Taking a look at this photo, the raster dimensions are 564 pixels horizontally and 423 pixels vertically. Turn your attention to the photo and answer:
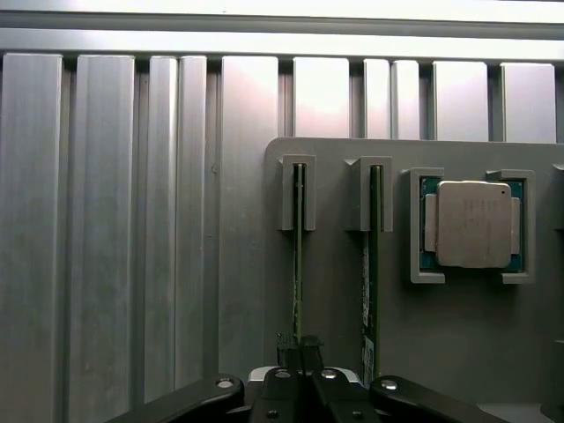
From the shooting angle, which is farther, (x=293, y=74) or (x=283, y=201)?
(x=293, y=74)

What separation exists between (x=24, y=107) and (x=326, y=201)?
0.172 meters

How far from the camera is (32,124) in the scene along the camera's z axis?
0.187m

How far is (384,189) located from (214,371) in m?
0.129

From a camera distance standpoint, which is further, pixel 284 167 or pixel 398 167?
pixel 398 167

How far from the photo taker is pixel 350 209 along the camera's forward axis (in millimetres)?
179

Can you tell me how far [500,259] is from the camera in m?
0.171

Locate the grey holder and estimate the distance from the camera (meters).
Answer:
[335,291], 0.181 meters

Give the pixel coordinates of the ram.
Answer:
[297,256]

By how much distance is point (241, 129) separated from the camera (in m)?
0.190

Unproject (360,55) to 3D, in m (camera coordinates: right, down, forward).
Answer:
(0.045, -0.091, 0.195)

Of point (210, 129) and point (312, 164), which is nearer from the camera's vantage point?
point (312, 164)

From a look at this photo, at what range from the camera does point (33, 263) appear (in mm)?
184

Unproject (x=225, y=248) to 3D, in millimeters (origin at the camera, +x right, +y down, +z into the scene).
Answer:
(-30, 17, 186)

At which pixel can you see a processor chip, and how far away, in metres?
(471, 225), 0.171 metres

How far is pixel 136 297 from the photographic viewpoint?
7.35 inches

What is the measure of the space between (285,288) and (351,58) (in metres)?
0.133

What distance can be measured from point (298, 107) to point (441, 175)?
0.083 meters

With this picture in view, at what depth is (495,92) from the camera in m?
0.200

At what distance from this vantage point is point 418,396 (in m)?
0.086
